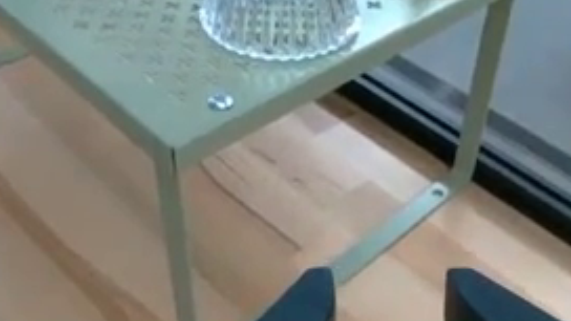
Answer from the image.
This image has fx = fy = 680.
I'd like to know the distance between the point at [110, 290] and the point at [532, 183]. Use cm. 26.5 centimetres.
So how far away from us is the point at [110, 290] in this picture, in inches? 14.8 inches.
